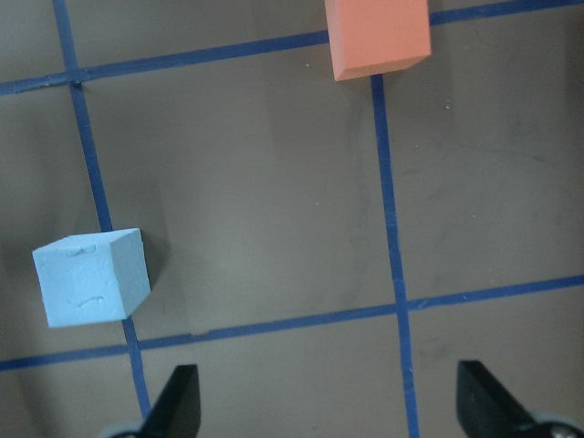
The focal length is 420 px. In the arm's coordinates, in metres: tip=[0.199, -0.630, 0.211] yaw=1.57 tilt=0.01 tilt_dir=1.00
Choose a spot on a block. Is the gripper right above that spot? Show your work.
Block: pixel (92, 274)
Going straight down, the gripper lands at: (306, 259)
Error right in the image: about -0.155 m
Error up in the image: about 0.006 m (as if seen from straight overhead; perspective puts the point's pixel below the landing spot)
Image right, in the arm's axes = (cos(yaw), sin(yaw)) = (cos(1.57), sin(1.57)) = (0.001, 1.000)
Image up, in the arm's axes = (-sin(yaw), cos(yaw)) = (-1.000, 0.001)
Move = error right * image right + error up * image up = -0.155 * (0.001, 1.000) + 0.006 * (-1.000, 0.001) = (-0.006, -0.155) m
Target = tip + move = (0.199, -0.630) + (-0.006, -0.155) = (0.193, -0.785) m
Length of the move = sqrt((-0.006)^2 + (-0.155)^2) = 0.155 m
Lined up (within 0.02 m)? 0.155 >= 0.02, so no
